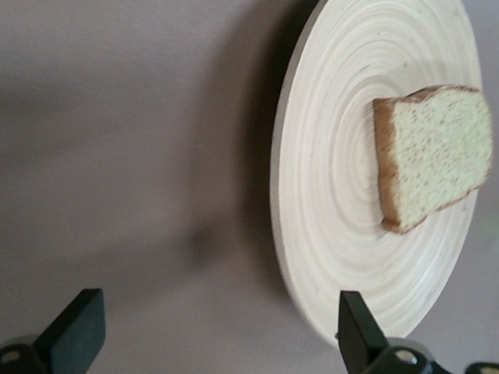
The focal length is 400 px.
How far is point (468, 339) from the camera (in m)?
0.58
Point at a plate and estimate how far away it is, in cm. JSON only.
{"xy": [325, 170], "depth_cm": 28.9}
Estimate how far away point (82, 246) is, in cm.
18.8
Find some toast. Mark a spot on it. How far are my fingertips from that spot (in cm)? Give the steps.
Where the fingertips would meet: pixel (221, 314), depth: about 16.4 cm
Toast: pixel (433, 159), depth: about 35.3 cm
Ahead = object depth - fingertip depth = 35.3 - 16.4 = 18.9 cm
Right of the fingertips: about 17.7 cm
Down from the fingertips: about -6.6 cm
Distance = sqrt(ahead^2 + right^2 + down^2) = sqrt(18.9^2 + 17.7^2 + (-6.6)^2) = 26.7 cm
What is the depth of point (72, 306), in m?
0.13
